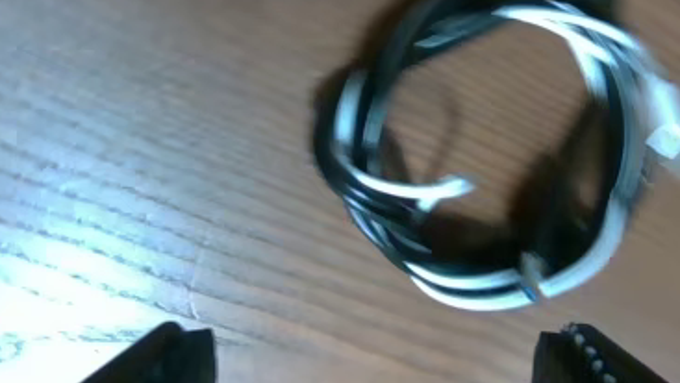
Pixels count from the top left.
- How far away from the viewer does the spot at pixel (367, 126) sit?
- 18.5 cm
- Estimate the distance that separates the spot at pixel (395, 87) and the spot at pixel (367, 126).
- 2.3 cm
- What's the range from the camera to the spot at pixel (395, 87)?
- 20.0 cm
- depth from camera for the spot at pixel (232, 293)
- 21.3 cm
- Depth-wise, the spot at pixel (28, 258) or the spot at pixel (449, 335): which comes first?
- The spot at pixel (28, 258)
